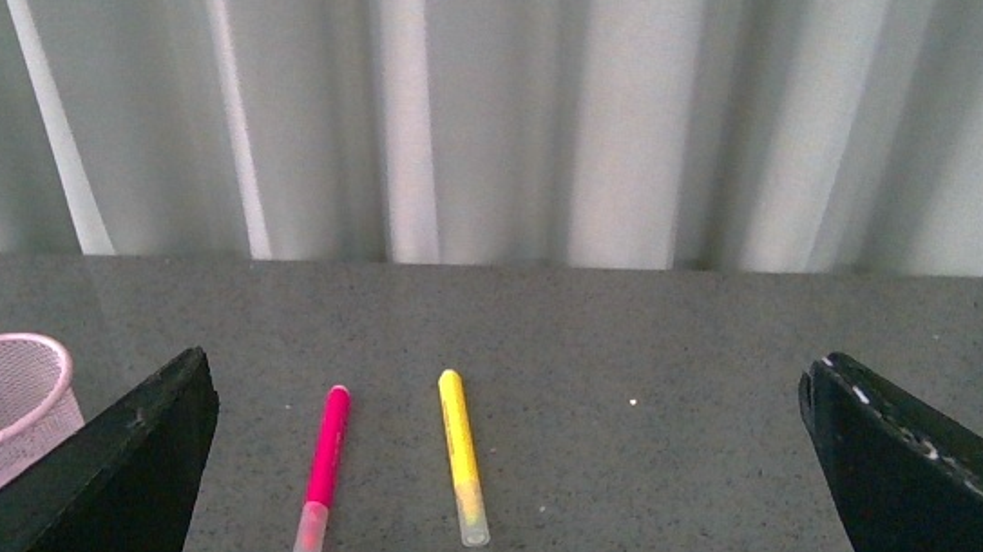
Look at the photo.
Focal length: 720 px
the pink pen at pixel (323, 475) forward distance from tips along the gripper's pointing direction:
0.22 m
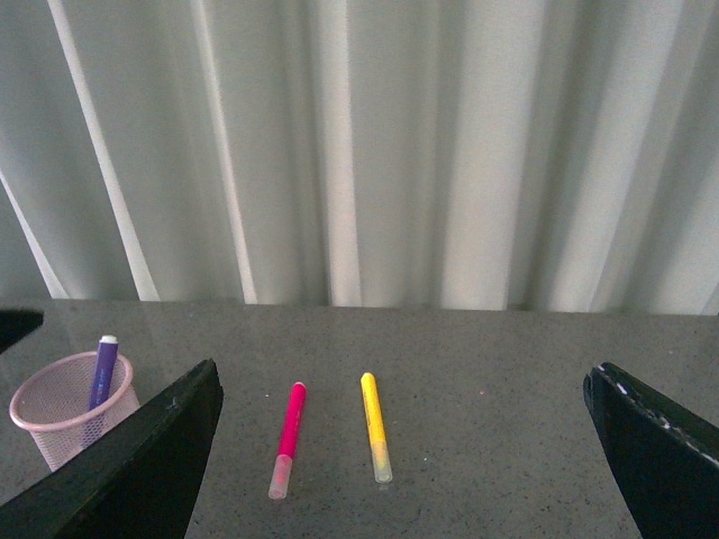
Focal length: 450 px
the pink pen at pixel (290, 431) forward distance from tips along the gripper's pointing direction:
0.23 m
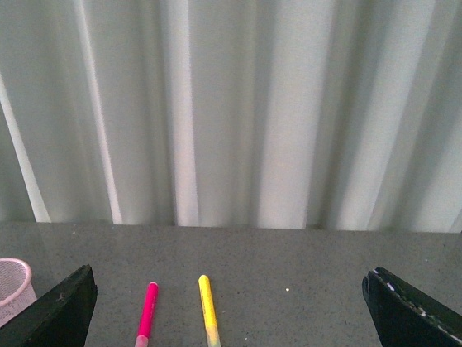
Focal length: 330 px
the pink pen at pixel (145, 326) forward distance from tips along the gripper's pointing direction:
0.21 m
